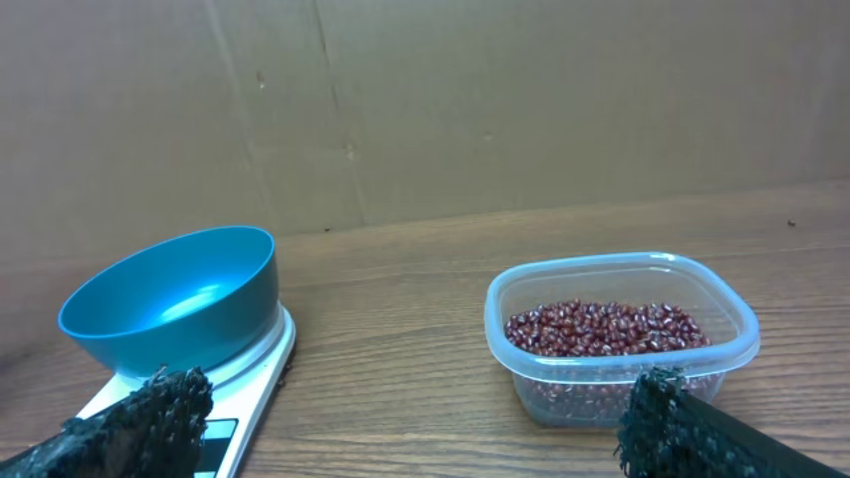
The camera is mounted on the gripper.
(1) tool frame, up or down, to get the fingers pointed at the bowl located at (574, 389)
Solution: down
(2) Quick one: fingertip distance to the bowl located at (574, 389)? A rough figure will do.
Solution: 19 cm
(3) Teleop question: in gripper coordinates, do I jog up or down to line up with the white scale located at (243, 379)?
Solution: down
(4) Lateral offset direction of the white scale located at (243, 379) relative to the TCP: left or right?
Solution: left
